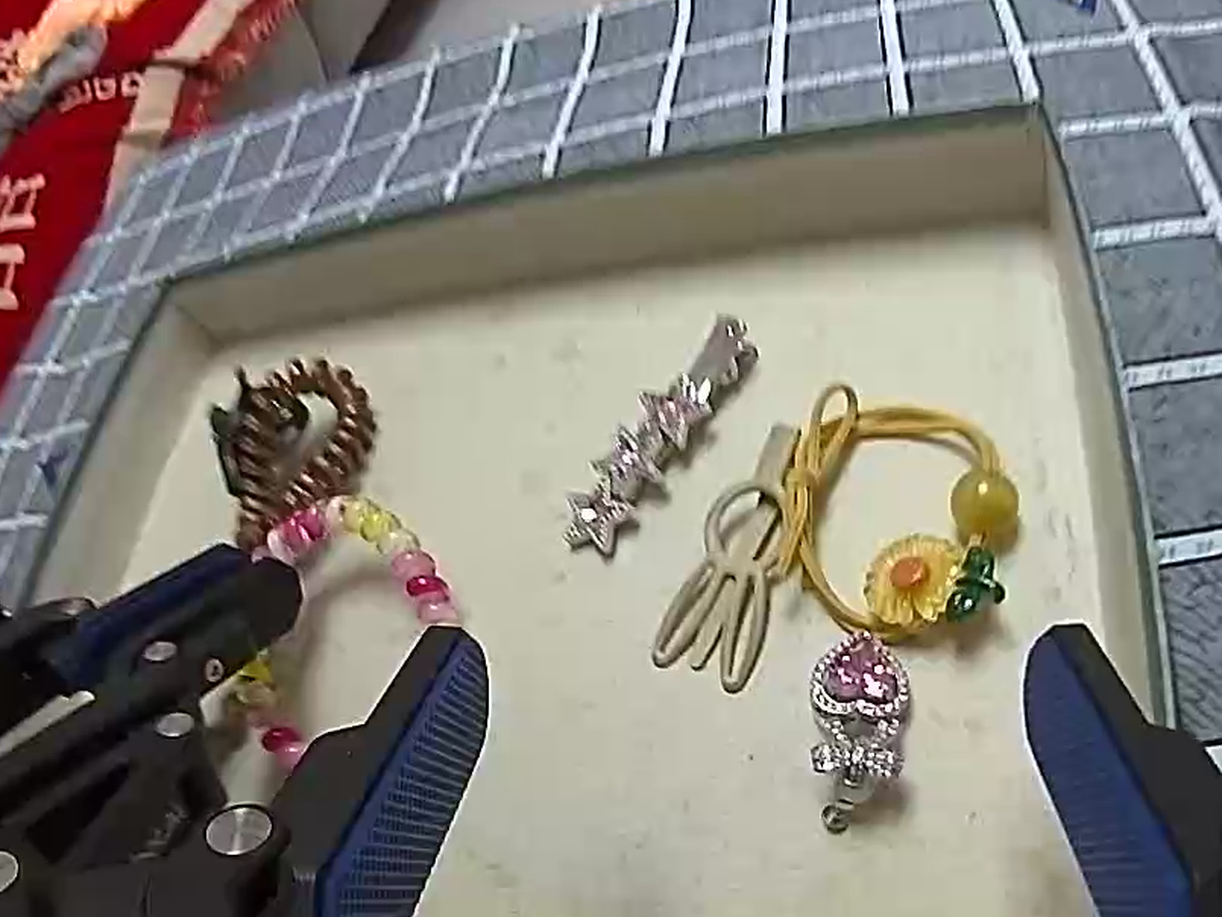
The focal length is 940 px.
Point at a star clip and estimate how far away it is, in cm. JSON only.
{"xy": [658, 454], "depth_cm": 20.7}
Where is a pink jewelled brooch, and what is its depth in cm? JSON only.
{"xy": [862, 705], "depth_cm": 15.9}
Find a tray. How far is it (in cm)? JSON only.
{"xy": [624, 216], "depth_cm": 24.0}
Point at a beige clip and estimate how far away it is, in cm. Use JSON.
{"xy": [723, 598], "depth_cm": 18.6}
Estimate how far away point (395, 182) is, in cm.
32.9
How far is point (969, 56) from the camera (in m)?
0.28
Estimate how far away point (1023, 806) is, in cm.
14.8
